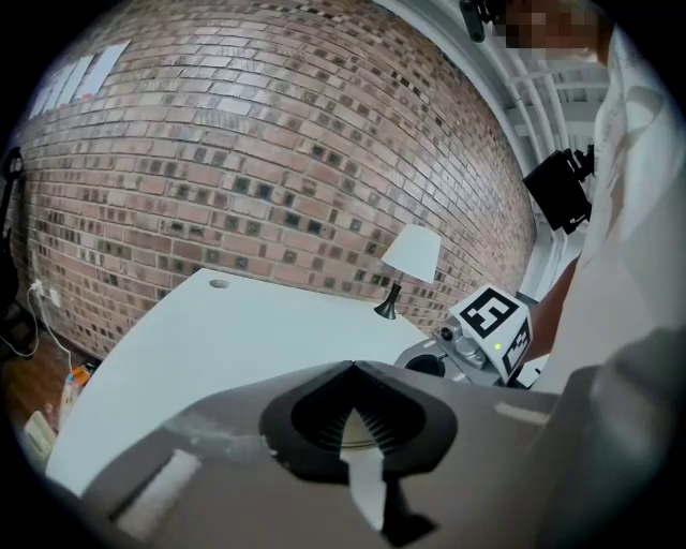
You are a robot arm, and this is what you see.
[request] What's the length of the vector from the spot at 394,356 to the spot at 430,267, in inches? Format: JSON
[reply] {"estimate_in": 13.1}
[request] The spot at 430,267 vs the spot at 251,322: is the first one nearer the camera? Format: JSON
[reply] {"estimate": false}
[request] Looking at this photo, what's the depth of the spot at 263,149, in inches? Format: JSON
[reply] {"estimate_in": 15.3}
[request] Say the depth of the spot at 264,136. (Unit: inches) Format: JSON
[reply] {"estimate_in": 14.7}
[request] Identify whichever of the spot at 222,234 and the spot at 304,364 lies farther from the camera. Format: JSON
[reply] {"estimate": "spot at 222,234"}
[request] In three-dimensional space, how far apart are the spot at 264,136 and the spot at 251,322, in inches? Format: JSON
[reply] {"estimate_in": 21.1}
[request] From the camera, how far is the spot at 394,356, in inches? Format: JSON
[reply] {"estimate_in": 15.2}
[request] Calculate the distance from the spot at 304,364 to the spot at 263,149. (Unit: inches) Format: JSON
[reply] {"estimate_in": 23.3}
